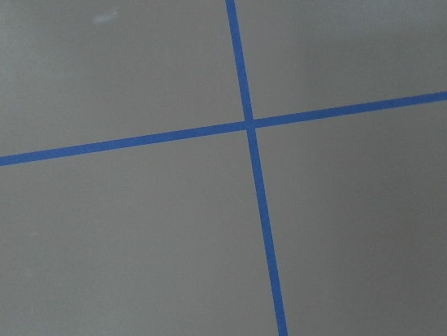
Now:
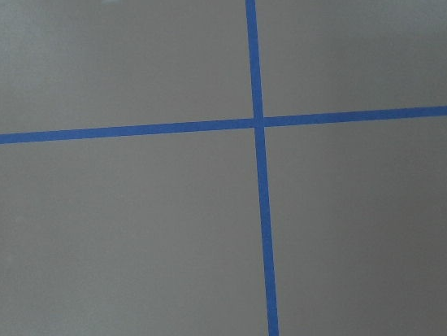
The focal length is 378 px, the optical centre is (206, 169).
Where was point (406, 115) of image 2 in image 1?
[379, 108]
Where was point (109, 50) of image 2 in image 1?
[104, 68]
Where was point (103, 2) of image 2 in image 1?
[94, 22]
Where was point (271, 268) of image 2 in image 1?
[272, 255]
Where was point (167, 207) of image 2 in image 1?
[173, 210]
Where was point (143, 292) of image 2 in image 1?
[158, 290]
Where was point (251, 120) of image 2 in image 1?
[243, 123]
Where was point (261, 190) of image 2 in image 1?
[257, 186]
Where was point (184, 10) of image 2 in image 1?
[172, 25]
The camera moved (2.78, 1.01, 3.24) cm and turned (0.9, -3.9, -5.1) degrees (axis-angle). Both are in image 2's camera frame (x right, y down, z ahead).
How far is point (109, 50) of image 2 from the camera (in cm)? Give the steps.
Same point in image 1: (104, 68)
Lens distortion: small
Corrected for the turn = (104, 68) rotated by (-0.9, 3.9, 5.1) degrees = (140, 68)
Shift in x = 140 − 109 = 31 px
Pixels from centre = 140 − 206 = -66 px
Depth = (focal length × move right − pixels from centre × move ahead) / shift = (378 × 2.78 − (-66) × 3.24) / 31 = (1050.84 − (-213.84)) / 31 = 1264.68 / 31 = 40.8 cm
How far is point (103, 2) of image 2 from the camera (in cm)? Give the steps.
Same point in image 1: (94, 22)
Lens distortion: small
Corrected for the turn = (94, 22) rotated by (-0.9, 3.9, 5.1) degrees = (135, 23)
Shift in x = 135 − 103 = 32 px
Pixels from centre = 135 − 206 = -71 px
Depth = (focal length × move right − pixels from centre × move ahead) / shift = (378 × 2.78 − (-71) × 3.24) / 32 = (1050.84 − (-230.04)) / 32 = 1280.88 / 32 = 40.0 cm
